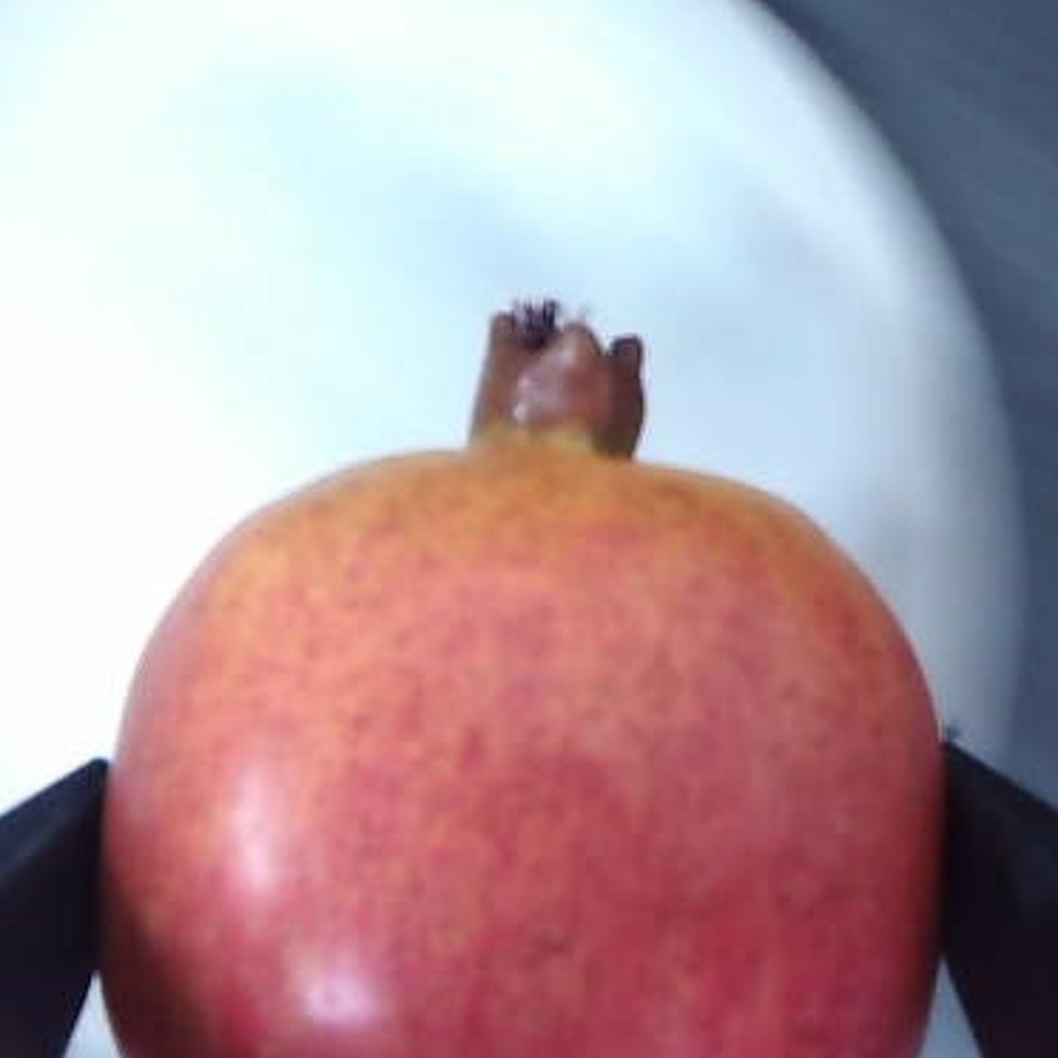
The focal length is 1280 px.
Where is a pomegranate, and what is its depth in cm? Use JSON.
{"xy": [524, 820], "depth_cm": 8.9}
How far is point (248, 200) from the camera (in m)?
0.217
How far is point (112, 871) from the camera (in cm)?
10.4
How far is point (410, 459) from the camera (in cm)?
11.2
